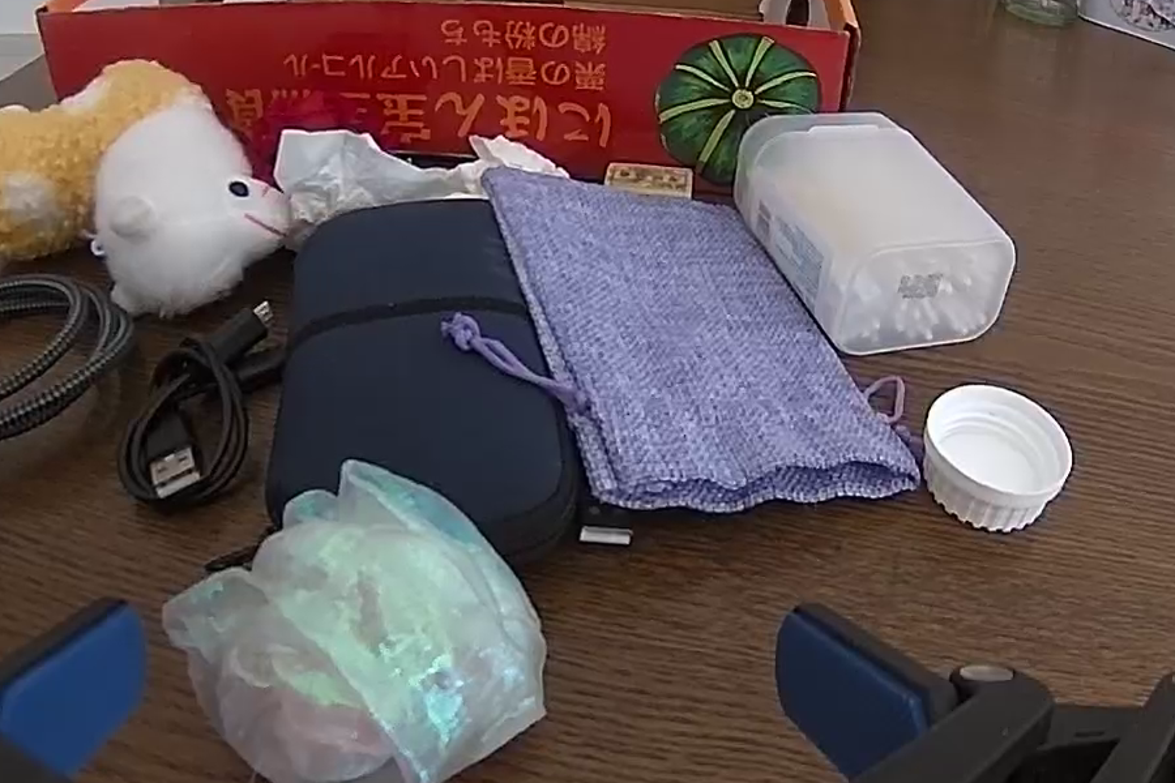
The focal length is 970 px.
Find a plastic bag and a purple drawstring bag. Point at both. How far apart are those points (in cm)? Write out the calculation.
Plastic bag: pixel (371, 654), depth ≈ 14.9 cm
Purple drawstring bag: pixel (697, 383), depth ≈ 24.2 cm
Gap across the image ≈ 8.5 cm
Depth gap = 24.2 - 14.9 = 9.3 cm
Distance = √(gap across the image² + depth gap²) = √(8.5² + 9.3²) = 12.6 cm
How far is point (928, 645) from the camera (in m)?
0.20
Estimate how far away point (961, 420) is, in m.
0.23
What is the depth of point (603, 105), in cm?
34.1
